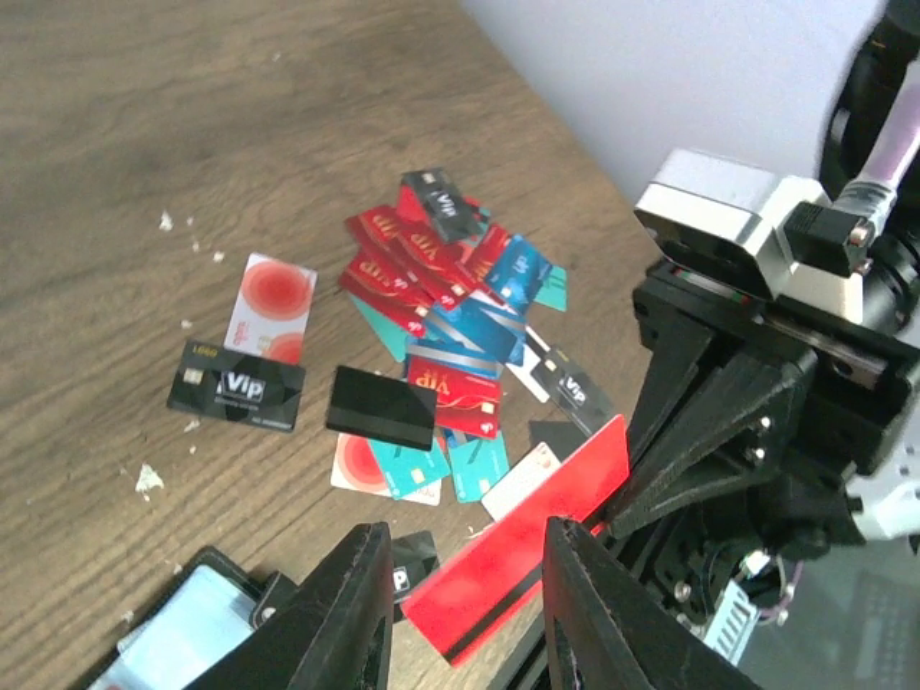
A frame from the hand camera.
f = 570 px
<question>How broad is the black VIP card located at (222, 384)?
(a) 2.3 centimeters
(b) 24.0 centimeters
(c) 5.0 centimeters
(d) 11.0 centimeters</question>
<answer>(c) 5.0 centimeters</answer>
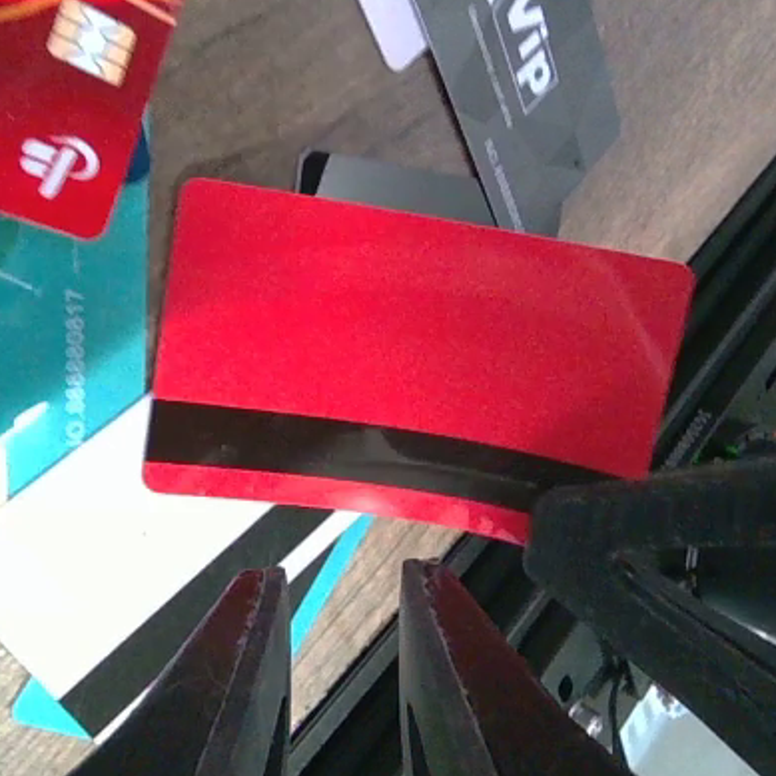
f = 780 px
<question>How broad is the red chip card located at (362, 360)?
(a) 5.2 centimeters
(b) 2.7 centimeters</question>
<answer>(a) 5.2 centimeters</answer>
